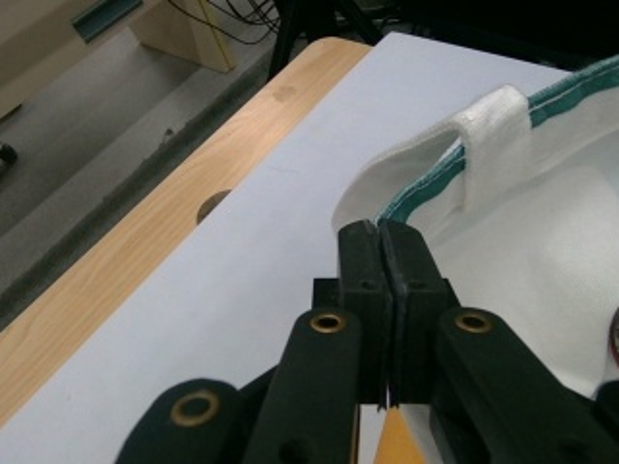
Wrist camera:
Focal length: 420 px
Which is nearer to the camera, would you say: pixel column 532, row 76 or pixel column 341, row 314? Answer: pixel column 341, row 314
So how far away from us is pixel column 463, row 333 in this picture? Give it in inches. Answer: 2.6
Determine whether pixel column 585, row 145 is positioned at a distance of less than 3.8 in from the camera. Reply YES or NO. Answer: NO.
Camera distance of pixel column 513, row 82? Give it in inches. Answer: 13.6
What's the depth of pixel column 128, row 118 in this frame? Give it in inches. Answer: 60.6
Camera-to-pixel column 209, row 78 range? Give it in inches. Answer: 61.2
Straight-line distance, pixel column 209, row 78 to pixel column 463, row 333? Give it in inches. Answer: 64.7
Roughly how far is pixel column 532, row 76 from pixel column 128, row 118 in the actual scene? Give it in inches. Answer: 58.4
